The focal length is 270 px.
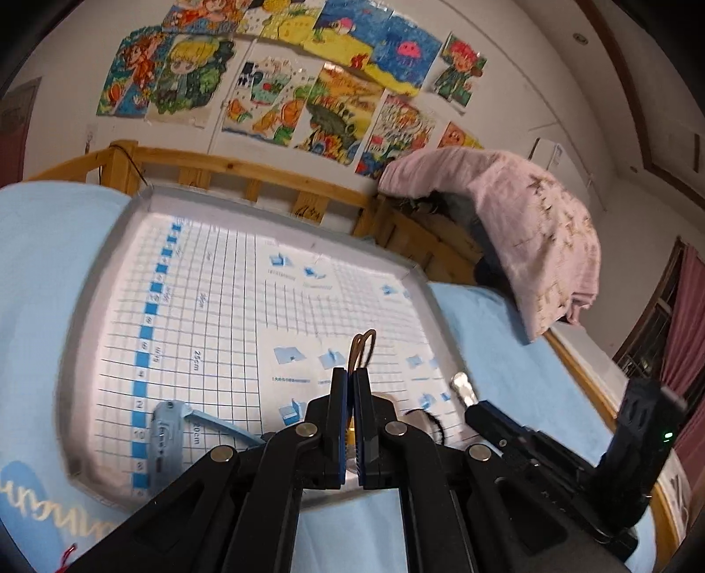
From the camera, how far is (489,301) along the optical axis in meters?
0.489

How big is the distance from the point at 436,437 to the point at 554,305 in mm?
390

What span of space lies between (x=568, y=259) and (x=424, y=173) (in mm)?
523

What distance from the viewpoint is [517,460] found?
0.118m

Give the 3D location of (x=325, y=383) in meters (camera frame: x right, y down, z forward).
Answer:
(-0.018, 0.060, 0.212)

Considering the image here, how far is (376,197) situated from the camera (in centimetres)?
107.8

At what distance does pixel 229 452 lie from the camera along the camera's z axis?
0.202ft

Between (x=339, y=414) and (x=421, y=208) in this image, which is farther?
(x=421, y=208)

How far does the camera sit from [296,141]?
2.769 ft

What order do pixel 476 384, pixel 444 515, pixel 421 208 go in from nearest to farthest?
pixel 444 515
pixel 476 384
pixel 421 208

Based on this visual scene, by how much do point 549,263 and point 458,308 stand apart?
23.0 cm

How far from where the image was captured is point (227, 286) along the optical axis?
20.9cm

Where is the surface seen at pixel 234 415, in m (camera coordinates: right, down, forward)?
(-0.073, 0.069, 0.153)

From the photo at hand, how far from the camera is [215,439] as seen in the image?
0.437ft

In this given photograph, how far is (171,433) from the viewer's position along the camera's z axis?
9.8cm

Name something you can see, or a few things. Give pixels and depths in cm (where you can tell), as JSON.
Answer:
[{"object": "brown cord necklace", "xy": [362, 348]}, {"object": "light blue box", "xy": [165, 445], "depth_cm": 9.3}, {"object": "pink blanket", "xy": [542, 238], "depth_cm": 44.2}, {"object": "shallow grid-lined tray", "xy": [106, 247]}, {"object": "wooden bed rail", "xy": [247, 170], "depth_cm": 81.9}]

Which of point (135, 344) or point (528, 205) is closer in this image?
point (135, 344)

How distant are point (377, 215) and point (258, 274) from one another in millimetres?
901
